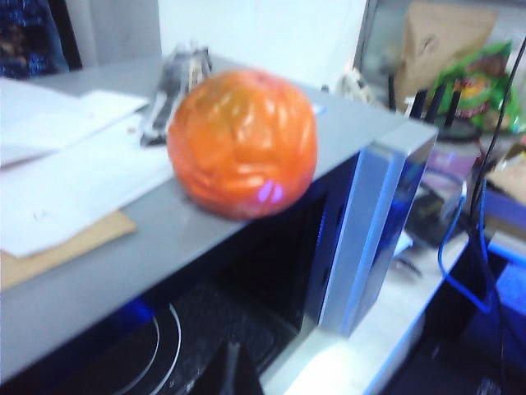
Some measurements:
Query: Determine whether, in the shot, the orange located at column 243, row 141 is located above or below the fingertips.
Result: above
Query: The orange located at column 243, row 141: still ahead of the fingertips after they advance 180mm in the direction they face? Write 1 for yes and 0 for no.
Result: 0
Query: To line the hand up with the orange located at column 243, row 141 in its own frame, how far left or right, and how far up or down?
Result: left 3mm, up 22mm
